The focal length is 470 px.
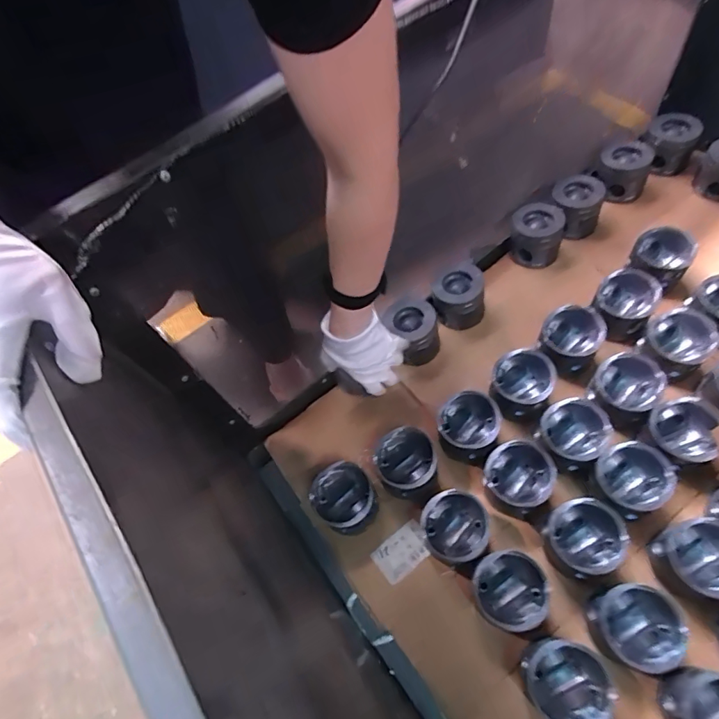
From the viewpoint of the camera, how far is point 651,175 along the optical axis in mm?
860

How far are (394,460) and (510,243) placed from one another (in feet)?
1.437

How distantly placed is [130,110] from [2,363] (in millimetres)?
350

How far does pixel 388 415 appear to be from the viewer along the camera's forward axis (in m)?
0.751

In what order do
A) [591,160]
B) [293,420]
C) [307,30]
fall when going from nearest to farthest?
[307,30], [293,420], [591,160]

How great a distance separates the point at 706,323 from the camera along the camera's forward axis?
0.662m

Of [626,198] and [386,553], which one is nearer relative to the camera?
[386,553]

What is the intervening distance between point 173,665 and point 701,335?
75.0 cm

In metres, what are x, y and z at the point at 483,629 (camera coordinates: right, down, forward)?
(0.157, 0.341, 0.598)

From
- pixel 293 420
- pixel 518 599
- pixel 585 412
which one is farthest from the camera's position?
pixel 293 420

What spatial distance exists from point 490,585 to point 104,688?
689 millimetres

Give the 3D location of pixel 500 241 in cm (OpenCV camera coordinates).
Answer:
(25.1, -21.0, 84.2)

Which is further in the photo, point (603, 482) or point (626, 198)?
point (626, 198)

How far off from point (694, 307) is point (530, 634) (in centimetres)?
50.7

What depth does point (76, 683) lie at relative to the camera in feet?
2.658

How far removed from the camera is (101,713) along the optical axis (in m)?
0.783

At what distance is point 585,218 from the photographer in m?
0.851

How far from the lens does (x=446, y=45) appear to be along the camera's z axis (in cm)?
49.1

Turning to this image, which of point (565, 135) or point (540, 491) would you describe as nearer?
point (540, 491)

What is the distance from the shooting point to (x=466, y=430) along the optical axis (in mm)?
691

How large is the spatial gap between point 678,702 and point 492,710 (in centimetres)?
19.4

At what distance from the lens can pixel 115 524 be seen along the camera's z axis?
0.245 metres

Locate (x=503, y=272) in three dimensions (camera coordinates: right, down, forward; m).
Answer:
(0.270, -0.163, 0.884)
